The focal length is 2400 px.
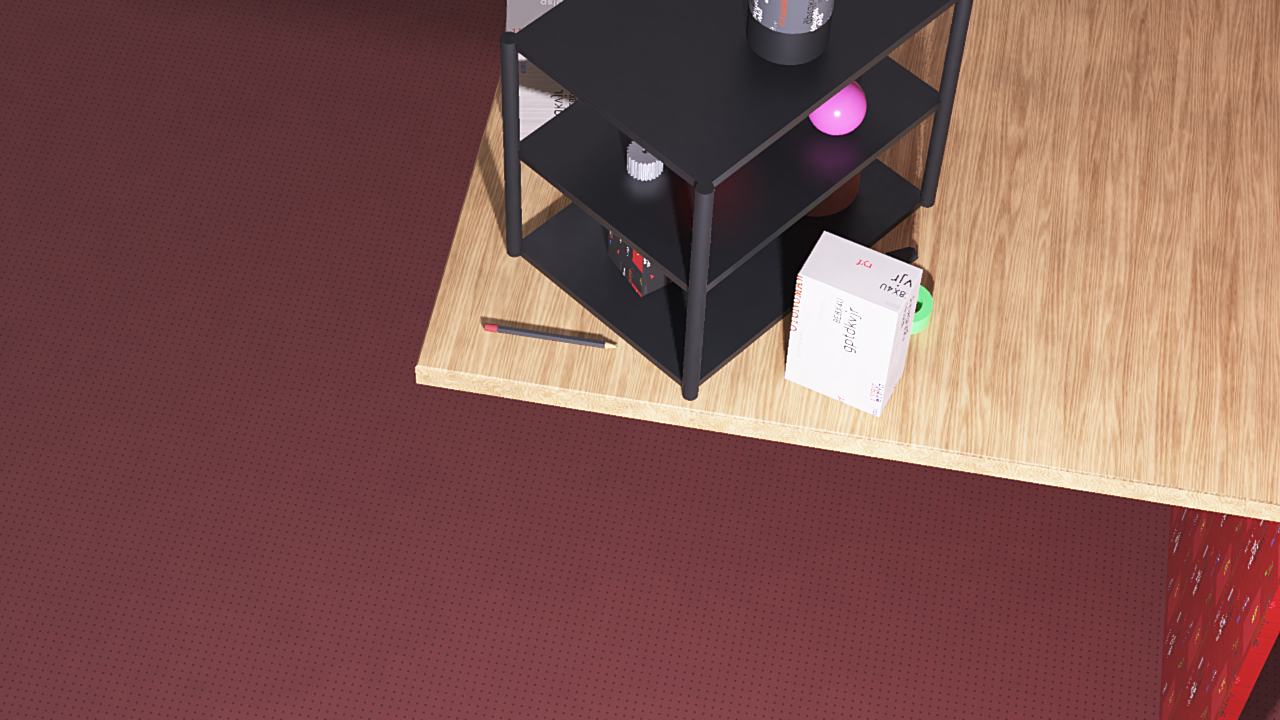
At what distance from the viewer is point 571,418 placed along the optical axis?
10.563 ft

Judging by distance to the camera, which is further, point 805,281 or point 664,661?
point 664,661

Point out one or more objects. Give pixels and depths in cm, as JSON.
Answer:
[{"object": "box", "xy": [852, 323], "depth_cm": 221.3}, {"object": "gear", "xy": [642, 163], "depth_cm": 224.7}]

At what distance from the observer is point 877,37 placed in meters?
2.179

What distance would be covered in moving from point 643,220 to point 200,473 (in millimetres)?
1120

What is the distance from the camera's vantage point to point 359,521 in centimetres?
311.4

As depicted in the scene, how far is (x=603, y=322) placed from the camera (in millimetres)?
2360

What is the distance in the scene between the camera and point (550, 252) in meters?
2.400

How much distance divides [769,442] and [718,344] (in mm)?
881

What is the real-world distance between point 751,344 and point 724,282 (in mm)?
74

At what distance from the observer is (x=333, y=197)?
3.438 meters

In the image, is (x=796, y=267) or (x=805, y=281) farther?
(x=796, y=267)

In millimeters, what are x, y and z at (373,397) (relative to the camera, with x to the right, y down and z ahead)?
(-359, 50, 3232)

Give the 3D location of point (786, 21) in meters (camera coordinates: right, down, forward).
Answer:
(0.129, -0.298, 2.112)

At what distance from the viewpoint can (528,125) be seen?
2.478 meters

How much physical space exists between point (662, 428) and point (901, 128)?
98.0 cm

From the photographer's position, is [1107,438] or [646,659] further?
[646,659]

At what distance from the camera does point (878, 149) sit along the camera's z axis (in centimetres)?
229.6
